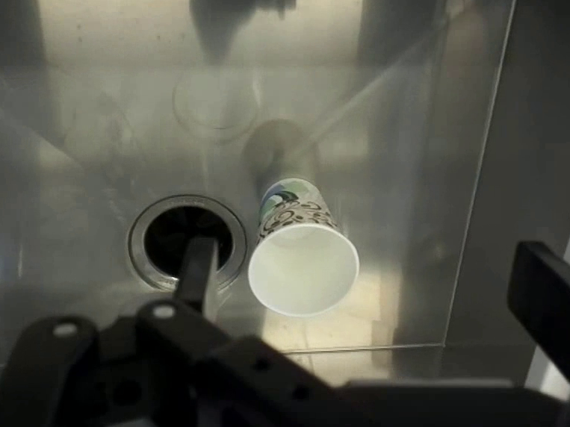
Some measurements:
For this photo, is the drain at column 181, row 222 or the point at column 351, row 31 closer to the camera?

the point at column 351, row 31

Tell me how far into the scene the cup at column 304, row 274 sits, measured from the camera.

approx. 45.2 centimeters

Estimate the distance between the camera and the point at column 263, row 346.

approx. 9.7 centimeters

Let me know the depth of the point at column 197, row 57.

approx. 45.5 centimeters

